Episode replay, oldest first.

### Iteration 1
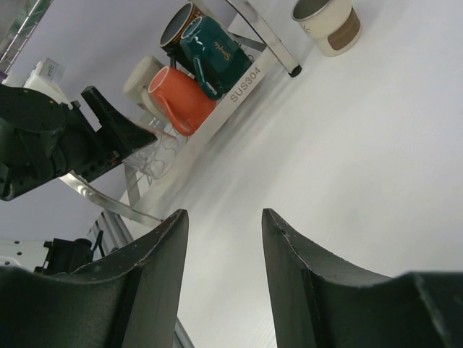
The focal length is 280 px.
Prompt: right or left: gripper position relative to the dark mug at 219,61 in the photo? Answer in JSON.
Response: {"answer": "right"}

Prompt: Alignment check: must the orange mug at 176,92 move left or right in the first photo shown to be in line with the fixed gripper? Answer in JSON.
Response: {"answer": "right"}

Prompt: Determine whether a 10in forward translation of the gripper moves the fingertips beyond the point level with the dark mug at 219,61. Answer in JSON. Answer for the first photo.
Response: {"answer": false}


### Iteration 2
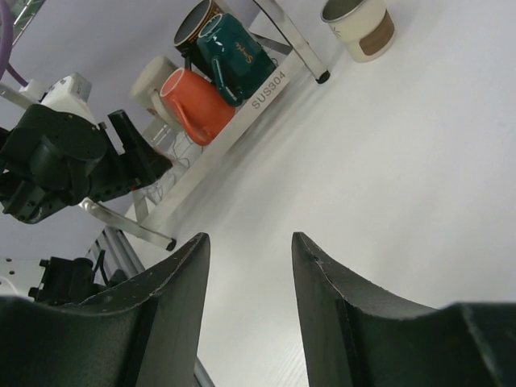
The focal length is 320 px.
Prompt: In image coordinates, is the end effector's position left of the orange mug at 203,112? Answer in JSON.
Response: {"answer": false}

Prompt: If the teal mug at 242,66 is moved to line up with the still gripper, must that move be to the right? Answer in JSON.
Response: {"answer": true}

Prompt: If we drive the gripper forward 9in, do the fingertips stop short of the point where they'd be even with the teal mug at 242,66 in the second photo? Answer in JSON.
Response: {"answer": true}

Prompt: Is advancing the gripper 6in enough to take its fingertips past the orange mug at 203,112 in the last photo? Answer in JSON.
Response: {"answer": false}

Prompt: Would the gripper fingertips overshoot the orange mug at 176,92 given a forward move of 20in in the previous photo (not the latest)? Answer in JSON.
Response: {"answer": true}

